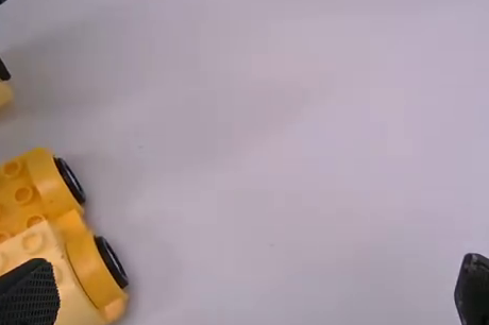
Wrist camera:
[request] How far is the lighter yellow block near x=79, y=322 from me, looking through this camera?
Options: 16.9 cm | 25.9 cm | 39.7 cm
[reply] 16.9 cm
[request] Quick one: lateral offset from the jaws to the car near x=13, y=212?
Options: 11.3 cm right | 11.3 cm left
[reply] 11.3 cm left
[request] State the lateral offset of the lighter yellow block near x=79, y=322 with respect to the gripper tips.
Options: 7.2 cm right | 7.2 cm left
[reply] 7.2 cm left
[request] In image space from the wrist cam, does the gripper go up or down toward the lighter yellow block near x=79, y=322?
Options: down | up
[reply] down
